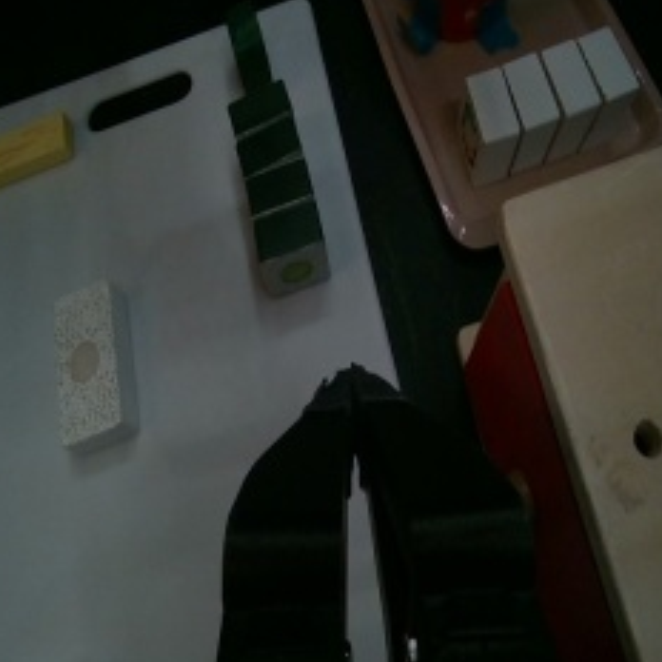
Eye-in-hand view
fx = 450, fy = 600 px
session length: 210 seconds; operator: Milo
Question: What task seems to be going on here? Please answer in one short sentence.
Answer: The gripper seems to be getting ready to handle the toy-like blocks.

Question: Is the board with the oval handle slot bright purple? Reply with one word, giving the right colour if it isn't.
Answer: White

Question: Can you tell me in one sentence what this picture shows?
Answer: A black gripper reaches over a white board holding a few toy-like blocks, beside a pinkish tray of white blocks and a pale wooden box with a red side.

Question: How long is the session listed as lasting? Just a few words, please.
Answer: 210 seconds

Question: Would the point at (15, 158) be more than 200 millimetres from the camera in this shot? Yes or no?
Answer: Yes

